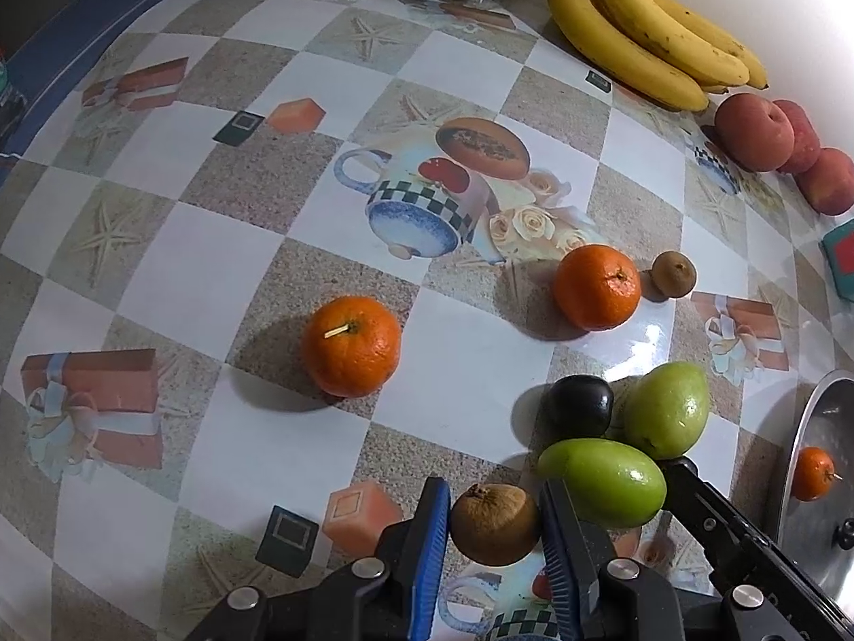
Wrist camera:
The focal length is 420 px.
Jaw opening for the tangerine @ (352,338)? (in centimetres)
3.6
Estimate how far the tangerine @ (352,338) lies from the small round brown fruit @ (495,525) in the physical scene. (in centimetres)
7.6
